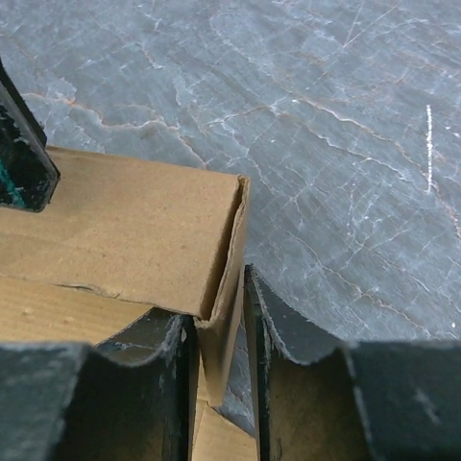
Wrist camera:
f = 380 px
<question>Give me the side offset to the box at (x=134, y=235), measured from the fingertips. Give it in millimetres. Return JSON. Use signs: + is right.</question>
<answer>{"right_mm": -25}</answer>
